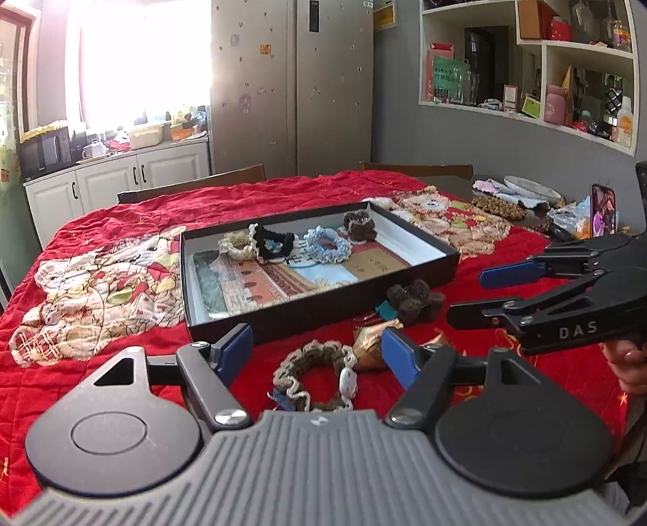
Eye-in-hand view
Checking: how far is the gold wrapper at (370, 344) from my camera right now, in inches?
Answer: About 9.2 inches
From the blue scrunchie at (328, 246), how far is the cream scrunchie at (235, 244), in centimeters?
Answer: About 13.2 centimeters
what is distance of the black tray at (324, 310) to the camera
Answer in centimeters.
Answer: About 28.5 centimeters
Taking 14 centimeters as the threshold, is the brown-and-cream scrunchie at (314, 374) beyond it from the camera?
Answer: Yes
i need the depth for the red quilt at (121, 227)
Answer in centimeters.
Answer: About 50.1 centimeters
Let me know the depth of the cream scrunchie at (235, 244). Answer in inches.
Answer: About 16.3 inches
